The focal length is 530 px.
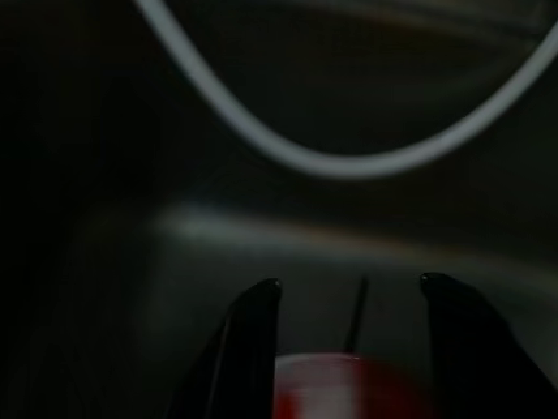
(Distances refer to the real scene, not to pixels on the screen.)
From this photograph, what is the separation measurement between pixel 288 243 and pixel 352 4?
16.9 centimetres

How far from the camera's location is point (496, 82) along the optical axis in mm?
294

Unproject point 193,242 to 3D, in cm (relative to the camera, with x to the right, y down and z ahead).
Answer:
(-5.9, 2.2, 36.7)

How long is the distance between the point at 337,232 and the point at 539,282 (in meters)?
0.162

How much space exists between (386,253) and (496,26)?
0.170 m

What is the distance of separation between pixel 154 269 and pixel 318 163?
0.138 meters

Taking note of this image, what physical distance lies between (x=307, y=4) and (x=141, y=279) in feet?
0.668

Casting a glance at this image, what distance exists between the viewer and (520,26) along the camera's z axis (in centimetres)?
27.5

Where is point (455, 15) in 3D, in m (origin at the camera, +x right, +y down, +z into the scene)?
(0.095, -0.105, 0.275)

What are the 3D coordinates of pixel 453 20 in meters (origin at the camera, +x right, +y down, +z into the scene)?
(0.094, -0.102, 0.276)

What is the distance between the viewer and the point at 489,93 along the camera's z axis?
0.298m

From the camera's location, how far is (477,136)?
1.018 ft

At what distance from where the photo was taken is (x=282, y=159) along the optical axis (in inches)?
11.92

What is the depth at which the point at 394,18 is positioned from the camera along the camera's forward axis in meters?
0.275

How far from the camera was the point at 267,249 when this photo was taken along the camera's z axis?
371mm

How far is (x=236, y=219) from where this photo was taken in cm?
36.9

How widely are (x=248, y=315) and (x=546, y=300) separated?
0.364 metres

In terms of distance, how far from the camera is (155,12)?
269 mm
